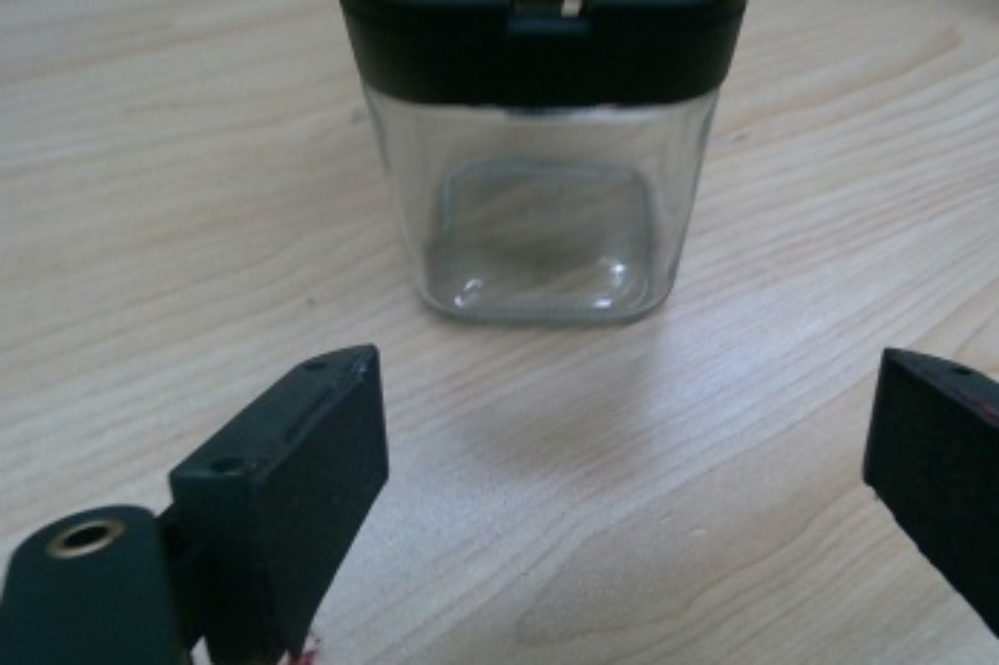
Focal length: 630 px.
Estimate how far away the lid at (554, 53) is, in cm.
11.3
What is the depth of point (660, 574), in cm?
13.1
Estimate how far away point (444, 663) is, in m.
0.120
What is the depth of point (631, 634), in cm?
12.4
